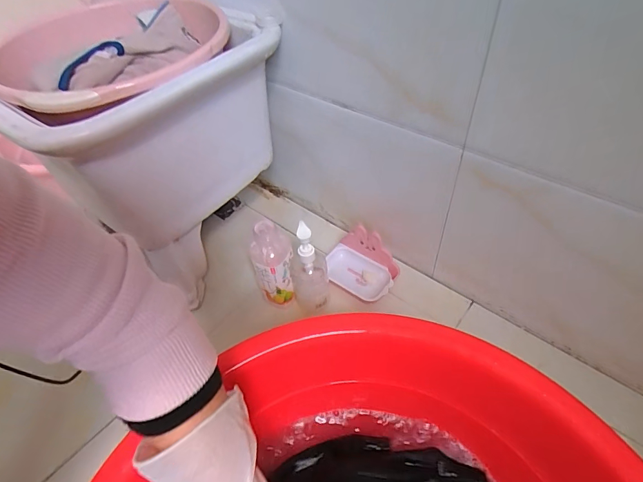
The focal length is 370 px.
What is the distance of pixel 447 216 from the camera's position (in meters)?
0.61

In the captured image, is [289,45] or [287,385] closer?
[287,385]

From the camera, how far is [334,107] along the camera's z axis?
0.61 meters

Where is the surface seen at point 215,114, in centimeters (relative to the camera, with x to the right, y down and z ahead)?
(-14.3, -17.1, 49.8)

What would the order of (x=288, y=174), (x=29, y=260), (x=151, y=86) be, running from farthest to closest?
(x=288, y=174) > (x=151, y=86) > (x=29, y=260)

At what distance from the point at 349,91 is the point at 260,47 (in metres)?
0.14

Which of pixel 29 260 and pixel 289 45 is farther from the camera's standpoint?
pixel 289 45

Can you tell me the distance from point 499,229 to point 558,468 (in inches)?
12.24

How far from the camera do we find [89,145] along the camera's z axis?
40.6cm

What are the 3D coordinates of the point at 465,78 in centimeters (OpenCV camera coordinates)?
(20.6, -23.3, 52.6)

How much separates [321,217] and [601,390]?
58.9 centimetres

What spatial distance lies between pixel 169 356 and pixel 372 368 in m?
0.27

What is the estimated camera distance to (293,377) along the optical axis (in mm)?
447

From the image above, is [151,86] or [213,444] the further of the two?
[151,86]

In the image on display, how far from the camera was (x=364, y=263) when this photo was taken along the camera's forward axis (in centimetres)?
73.1

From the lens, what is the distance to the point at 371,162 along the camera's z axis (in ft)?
2.15

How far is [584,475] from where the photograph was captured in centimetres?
34.9

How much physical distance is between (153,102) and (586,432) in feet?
1.82

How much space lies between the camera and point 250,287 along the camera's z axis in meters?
0.80

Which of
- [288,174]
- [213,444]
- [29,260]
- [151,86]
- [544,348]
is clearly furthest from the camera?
[288,174]

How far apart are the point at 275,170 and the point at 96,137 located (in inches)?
18.60

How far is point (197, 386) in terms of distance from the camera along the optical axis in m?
0.28

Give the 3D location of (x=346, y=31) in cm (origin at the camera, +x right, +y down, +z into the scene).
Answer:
(3.7, -31.5, 55.2)
